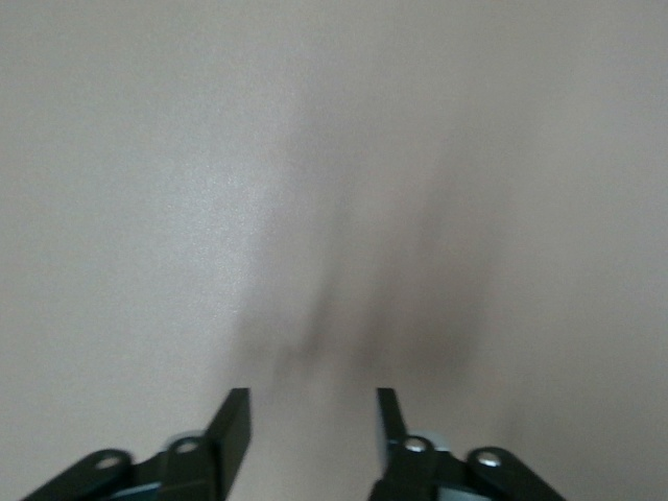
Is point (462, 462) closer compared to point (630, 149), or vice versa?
point (462, 462)

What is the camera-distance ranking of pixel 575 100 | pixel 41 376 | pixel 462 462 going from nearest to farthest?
pixel 462 462, pixel 41 376, pixel 575 100

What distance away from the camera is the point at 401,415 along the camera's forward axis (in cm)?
13.5

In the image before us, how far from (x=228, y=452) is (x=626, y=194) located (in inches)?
9.46

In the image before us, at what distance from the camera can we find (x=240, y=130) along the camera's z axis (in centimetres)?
20.8

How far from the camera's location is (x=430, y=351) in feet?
0.716

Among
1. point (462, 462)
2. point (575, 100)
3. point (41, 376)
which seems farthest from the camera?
point (575, 100)

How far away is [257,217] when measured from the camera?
0.210 meters

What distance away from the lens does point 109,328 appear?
0.204 meters

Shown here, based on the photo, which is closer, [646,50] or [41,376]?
[41,376]

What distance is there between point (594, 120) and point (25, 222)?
0.304 meters

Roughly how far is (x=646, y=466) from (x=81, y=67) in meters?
0.370

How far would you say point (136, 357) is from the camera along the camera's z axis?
20.6cm

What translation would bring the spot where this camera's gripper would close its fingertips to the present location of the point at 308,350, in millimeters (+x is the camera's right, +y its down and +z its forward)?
(-5, -12, 49)

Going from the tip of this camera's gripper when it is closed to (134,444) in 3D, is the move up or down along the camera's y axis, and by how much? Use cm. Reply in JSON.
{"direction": "down", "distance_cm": 3.5}

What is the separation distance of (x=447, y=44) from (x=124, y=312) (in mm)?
220

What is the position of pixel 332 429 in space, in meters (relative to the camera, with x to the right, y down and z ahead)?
(-0.003, 0.093, 0.214)

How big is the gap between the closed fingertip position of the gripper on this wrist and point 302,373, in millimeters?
49

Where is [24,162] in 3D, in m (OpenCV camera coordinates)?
(-0.155, -0.046, 0.198)

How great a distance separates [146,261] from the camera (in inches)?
8.08

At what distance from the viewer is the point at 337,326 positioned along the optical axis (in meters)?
0.214

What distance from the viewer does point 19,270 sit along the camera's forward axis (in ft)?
0.653

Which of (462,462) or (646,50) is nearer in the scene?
(462,462)

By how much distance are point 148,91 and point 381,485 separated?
205 mm

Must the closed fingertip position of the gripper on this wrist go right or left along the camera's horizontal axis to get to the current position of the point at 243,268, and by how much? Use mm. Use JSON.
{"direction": "left", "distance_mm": 38}

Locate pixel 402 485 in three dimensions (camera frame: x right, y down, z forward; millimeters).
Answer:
(15, 52, 91)

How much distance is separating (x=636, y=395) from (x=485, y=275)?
0.112 m
